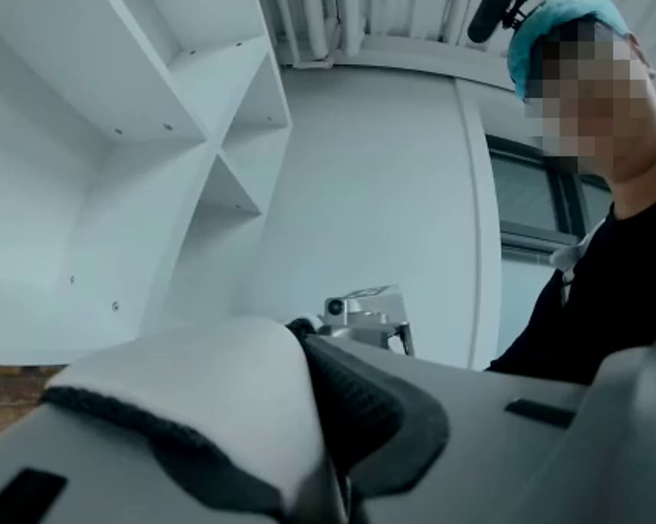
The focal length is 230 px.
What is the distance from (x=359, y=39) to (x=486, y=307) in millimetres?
1291

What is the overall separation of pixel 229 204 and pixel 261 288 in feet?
1.306

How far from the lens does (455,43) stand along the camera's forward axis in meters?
0.951

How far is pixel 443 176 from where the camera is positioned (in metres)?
0.918

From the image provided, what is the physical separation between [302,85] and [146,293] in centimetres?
134.0

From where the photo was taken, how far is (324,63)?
89.5 cm

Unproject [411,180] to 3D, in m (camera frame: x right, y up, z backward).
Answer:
(0.356, 0.333, -0.916)

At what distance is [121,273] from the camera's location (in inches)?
9.69

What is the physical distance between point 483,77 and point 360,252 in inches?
49.20

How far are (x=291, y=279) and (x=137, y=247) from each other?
0.609m

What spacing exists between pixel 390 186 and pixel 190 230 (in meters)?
0.757

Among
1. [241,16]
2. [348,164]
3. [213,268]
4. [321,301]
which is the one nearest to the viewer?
[241,16]

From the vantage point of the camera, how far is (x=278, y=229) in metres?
0.887

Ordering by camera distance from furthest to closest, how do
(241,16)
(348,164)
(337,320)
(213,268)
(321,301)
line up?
1. (348,164)
2. (321,301)
3. (213,268)
4. (241,16)
5. (337,320)

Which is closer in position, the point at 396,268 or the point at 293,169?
the point at 396,268

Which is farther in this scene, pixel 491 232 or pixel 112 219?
pixel 491 232

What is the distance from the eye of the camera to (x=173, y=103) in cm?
20.6

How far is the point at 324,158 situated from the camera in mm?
950

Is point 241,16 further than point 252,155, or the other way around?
point 252,155

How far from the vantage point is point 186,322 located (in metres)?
0.502

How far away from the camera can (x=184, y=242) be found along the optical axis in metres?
0.543

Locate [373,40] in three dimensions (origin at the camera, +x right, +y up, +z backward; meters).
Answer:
(0.306, 1.237, -0.969)

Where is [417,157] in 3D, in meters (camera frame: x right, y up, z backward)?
(0.408, 0.451, -0.941)
